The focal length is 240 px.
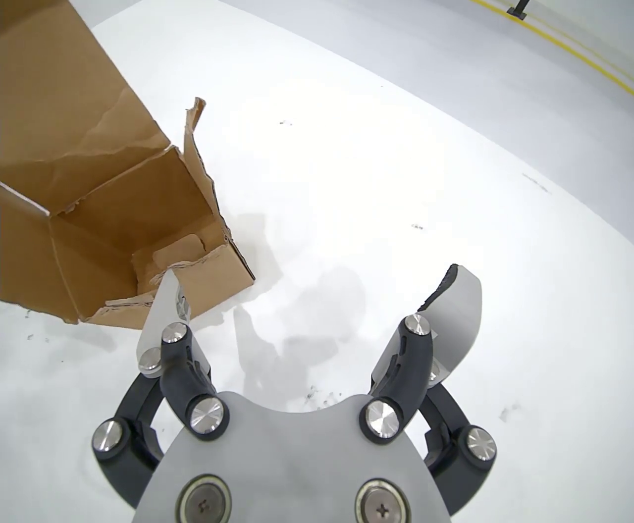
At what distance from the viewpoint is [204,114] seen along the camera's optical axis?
0.853ft

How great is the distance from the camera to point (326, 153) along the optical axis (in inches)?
9.43

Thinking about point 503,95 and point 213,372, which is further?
point 503,95

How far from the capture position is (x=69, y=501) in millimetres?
150

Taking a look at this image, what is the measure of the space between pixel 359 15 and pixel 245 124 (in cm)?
181.9

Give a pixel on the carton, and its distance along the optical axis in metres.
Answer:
(99, 209), 0.158 metres

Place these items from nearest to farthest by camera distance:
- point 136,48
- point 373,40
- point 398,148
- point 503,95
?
point 398,148 → point 136,48 → point 503,95 → point 373,40

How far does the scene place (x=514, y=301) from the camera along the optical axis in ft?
0.615

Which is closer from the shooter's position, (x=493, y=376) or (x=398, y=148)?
(x=493, y=376)

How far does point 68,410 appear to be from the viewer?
0.563 ft

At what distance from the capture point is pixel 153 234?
0.645 ft

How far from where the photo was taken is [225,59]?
0.948 feet

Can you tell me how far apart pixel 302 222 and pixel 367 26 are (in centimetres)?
181.6

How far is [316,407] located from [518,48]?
2.290 metres

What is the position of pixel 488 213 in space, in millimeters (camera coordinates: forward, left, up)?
(214, -182, 41)

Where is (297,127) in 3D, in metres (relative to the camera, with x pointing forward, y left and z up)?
(0.251, 0.002, 0.139)

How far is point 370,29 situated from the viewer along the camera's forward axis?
1.318 m

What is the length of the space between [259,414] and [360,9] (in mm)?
2146
